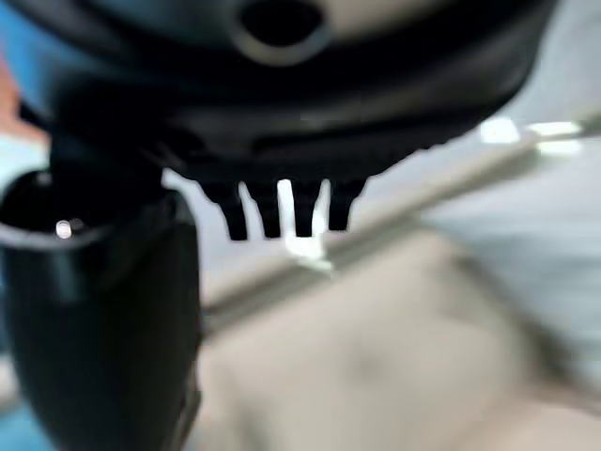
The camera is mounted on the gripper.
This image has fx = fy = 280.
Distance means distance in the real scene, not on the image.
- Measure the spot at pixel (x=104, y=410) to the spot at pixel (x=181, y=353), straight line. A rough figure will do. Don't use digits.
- two centimetres
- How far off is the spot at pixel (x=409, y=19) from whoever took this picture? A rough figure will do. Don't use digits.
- four centimetres
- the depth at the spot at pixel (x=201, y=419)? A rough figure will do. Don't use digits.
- thirty-three centimetres
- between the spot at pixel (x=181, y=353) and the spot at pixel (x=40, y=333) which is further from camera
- the spot at pixel (x=181, y=353)
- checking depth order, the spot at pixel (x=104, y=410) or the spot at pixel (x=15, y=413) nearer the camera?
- the spot at pixel (x=104, y=410)
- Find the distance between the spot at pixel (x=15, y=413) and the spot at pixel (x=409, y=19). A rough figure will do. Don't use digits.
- fifty-three centimetres
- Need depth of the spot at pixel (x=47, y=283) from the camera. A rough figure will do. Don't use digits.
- six centimetres
